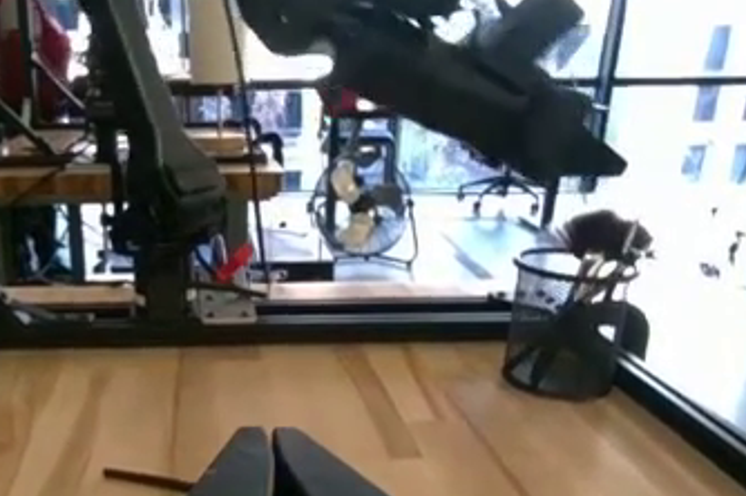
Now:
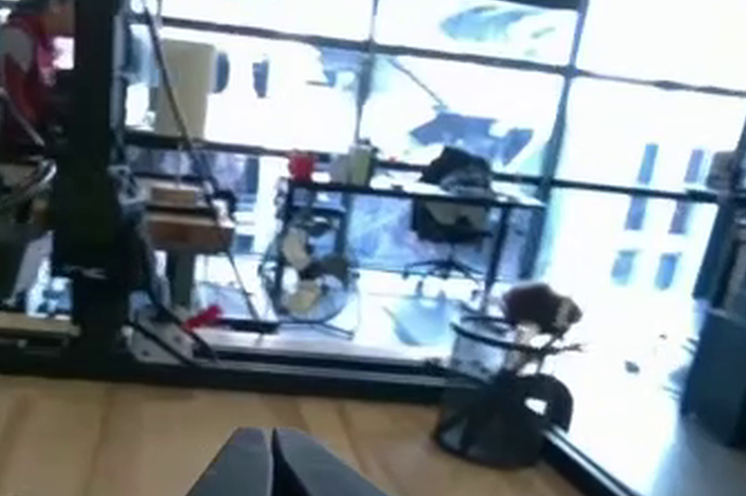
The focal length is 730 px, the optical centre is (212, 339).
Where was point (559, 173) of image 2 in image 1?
[619, 70]
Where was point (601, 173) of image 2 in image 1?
[666, 65]
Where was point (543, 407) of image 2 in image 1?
[615, 334]
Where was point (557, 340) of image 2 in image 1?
[626, 267]
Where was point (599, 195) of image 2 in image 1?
[665, 89]
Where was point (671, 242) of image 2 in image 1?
out of view
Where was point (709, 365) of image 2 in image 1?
out of view
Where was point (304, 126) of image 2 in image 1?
hidden
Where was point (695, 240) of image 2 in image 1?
out of view
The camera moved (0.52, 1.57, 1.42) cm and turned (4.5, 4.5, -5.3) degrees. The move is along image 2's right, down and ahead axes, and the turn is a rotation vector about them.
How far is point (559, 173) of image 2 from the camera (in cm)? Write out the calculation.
Same point in image 1: (619, 70)
Lens distortion: small
Corrected for the turn = (619, 70) rotated by (-4.5, -4.5, 5.3) degrees = (558, 176)
Disparity in y = 176 − 173 = 3 px, too small to triangulate
Depth ≈ 433.7 cm
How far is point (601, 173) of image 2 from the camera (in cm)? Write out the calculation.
Same point in image 1: (666, 65)
Lens distortion: small
Corrected for the turn = (666, 65) rotated by (-4.5, -4.5, 5.3) degrees = (600, 176)
Disparity in y = 176 − 173 = 3 px, too small to triangulate
Depth ≈ 432.2 cm
